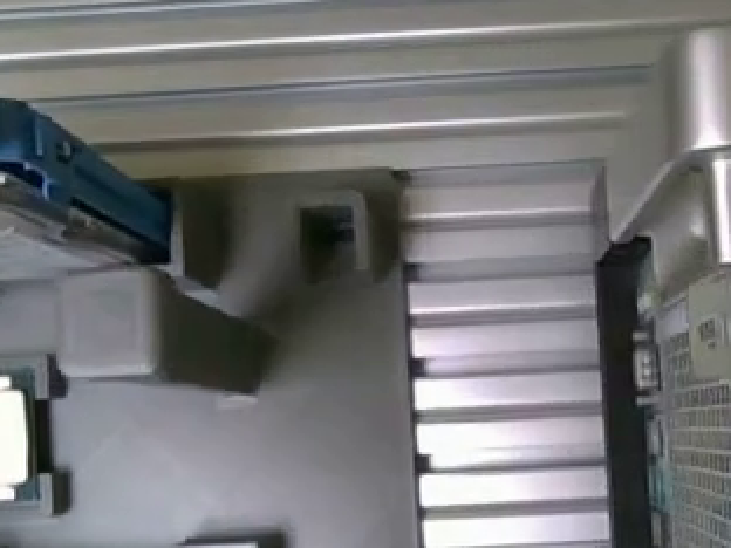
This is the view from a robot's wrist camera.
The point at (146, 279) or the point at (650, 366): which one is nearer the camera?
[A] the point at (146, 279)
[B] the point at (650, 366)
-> [A] the point at (146, 279)
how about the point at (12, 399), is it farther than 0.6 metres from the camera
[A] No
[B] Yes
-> [A] No
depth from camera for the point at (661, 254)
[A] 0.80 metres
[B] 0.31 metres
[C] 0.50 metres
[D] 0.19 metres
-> [B] 0.31 metres
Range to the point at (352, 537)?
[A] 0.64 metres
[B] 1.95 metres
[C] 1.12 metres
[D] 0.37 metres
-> [D] 0.37 metres
